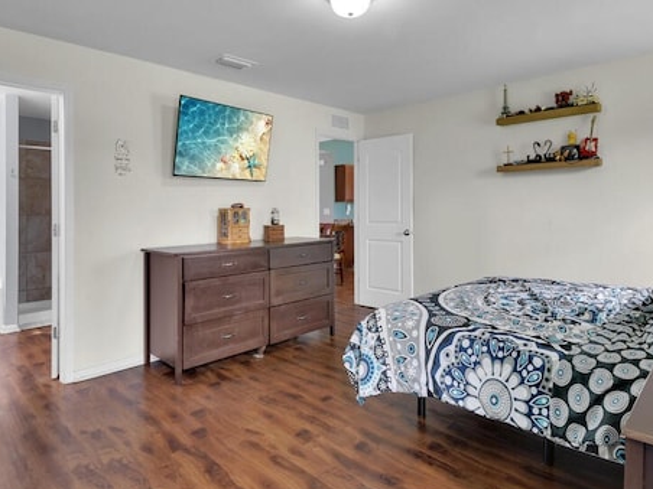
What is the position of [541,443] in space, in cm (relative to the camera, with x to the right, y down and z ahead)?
(109, 101, 240)

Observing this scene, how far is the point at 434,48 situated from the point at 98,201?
8.85 feet

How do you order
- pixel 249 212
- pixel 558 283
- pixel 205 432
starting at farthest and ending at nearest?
pixel 249 212, pixel 558 283, pixel 205 432

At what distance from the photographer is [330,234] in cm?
719

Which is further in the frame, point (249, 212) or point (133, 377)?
point (249, 212)

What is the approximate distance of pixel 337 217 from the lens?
880 cm

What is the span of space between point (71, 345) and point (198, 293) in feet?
3.08

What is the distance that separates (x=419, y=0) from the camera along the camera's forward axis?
7.83ft

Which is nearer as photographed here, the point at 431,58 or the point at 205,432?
the point at 205,432

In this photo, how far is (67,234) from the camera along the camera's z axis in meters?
3.01

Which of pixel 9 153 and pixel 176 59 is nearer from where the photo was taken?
pixel 176 59

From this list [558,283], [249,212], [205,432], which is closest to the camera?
[205,432]

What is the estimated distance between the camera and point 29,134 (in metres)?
4.83

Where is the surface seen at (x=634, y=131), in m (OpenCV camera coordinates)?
(2.43, -0.90, 3.52)

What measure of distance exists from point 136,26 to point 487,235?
3553 mm

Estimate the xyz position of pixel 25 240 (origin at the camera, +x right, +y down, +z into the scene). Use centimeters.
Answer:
(-332, -6, 476)

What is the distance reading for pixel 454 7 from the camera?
249 cm

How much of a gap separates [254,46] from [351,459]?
8.77 feet

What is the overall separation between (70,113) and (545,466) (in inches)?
138

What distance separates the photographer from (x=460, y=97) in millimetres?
4474

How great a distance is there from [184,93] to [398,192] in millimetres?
2571

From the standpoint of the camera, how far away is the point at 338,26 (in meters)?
2.73

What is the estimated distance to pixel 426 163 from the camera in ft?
15.7
